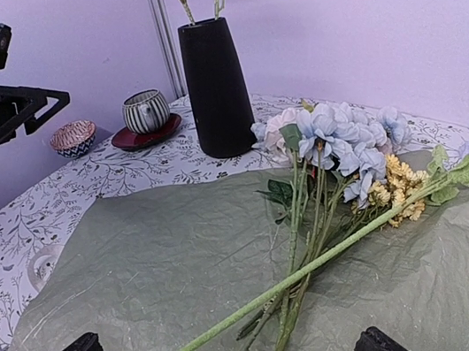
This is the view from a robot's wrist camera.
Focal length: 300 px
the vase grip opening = 8.5 centimetres.
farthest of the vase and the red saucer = The red saucer.
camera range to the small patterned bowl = 62.3 centimetres.
